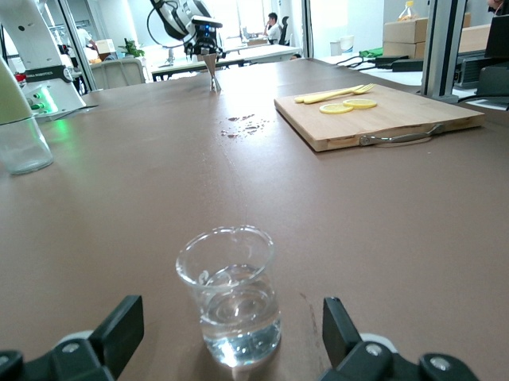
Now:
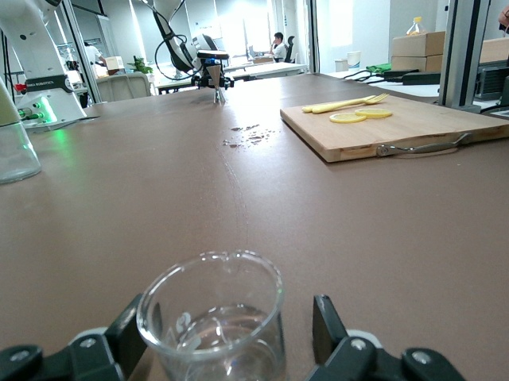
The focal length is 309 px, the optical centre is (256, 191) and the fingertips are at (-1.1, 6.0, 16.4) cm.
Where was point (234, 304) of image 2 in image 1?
[240, 264]
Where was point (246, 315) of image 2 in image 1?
[249, 273]
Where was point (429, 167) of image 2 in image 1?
[404, 156]
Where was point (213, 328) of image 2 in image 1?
[225, 283]
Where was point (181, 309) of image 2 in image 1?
[200, 271]
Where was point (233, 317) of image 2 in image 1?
[239, 275]
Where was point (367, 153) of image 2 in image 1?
[351, 143]
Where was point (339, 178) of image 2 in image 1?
[326, 166]
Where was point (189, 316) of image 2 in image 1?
[207, 273]
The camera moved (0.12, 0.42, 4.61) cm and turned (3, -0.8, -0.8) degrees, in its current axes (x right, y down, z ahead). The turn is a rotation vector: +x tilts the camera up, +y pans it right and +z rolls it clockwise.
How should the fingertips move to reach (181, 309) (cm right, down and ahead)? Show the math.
Same point in image 1: (200, 271)
Lens distortion: small
Without the rotation = (200, 271) rotated by (-3, 0.8, 0.8) degrees = (202, 288)
Shift in x = 202 - 181 = 21 px
Pixels from centre = 202 - 256 = -54 px
Depth = (focal length * move right - pixels from centre * move ahead) / shift = (309 * 0.12 - (-54) * 4.61) / 21 = (37.08 - (-248.94)) / 21 = 286.02 / 21 = 13.6 cm
Right of the camera = (x - centre x) * depth / focal length = (181 - 256) * 13.6 / 309 = -3.3 cm
Down from the camera = (y - centre y) * depth / focal length = (309 - 191) * 13.6 / 309 = 5.2 cm
Offset = (right, down, depth) - fingertips = (-3.3, 5.2, 13.6) - (-1.1, 6.0, 16.4) = (-2.2, -0.8, -2.8) cm
Is that point where the fingertips would close? maybe
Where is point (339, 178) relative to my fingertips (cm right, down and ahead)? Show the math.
Same point in image 1: (326, 166)
Lens distortion: small
Without the rotation = (326, 166) rotated by (-3, 0.8, 0.8) degrees = (331, 183)
Shift in x = 331 - 339 = -8 px, too small to triangulate
Depth by eye ~ 32.3 cm
Right of the camera = (x - centre x) * depth / focal length = (339 - 256) * 32.3 / 309 = 8.7 cm
Down from the camera = (y - centre y) * depth / focal length = (178 - 191) * 32.3 / 309 = -1.4 cm
Offset = (right, down, depth) - fingertips = (8.7, -1.4, 32.3) - (-1.1, 6.0, 16.4) = (9.8, -7.4, 15.9) cm
Is that point where the fingertips would close? no
